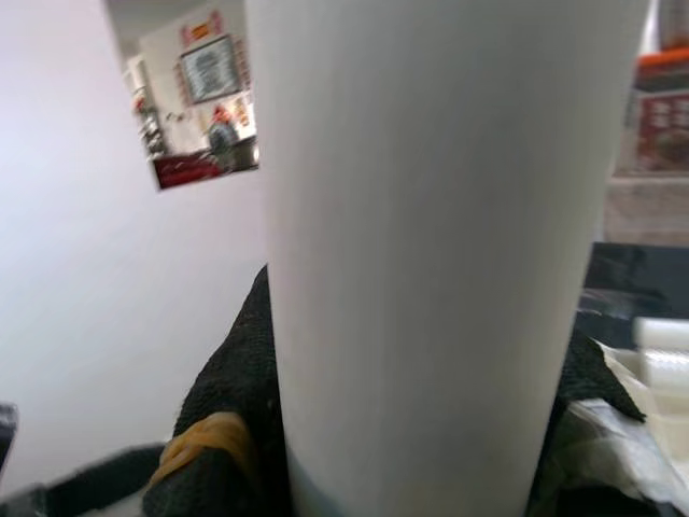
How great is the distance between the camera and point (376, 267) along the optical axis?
5.4 centimetres

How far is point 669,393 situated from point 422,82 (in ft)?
1.286

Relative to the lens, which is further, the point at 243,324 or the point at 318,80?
the point at 243,324

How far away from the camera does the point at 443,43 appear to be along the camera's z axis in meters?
0.047

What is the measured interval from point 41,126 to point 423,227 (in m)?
1.007

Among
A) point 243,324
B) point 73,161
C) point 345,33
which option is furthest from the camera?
point 73,161

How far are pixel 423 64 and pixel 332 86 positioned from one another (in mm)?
11

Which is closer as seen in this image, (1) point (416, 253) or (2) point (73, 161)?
(1) point (416, 253)

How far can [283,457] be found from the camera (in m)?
0.062

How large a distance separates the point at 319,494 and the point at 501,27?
2.44 inches

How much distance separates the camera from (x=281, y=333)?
59 mm

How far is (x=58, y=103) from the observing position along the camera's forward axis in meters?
0.842

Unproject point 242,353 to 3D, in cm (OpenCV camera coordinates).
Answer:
(-1.6, 1.5, 6.6)

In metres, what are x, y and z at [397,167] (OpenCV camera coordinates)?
(0.006, -0.010, 0.051)

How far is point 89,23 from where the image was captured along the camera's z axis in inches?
33.72

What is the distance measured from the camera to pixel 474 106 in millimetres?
48

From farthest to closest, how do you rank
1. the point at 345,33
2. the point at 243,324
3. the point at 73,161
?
the point at 73,161 → the point at 243,324 → the point at 345,33

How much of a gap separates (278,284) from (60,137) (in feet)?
3.250

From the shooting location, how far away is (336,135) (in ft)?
0.168

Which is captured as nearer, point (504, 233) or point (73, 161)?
point (504, 233)

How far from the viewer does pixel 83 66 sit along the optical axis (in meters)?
0.862

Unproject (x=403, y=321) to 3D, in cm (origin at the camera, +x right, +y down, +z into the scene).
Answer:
(0.7, 0.9, 5.5)
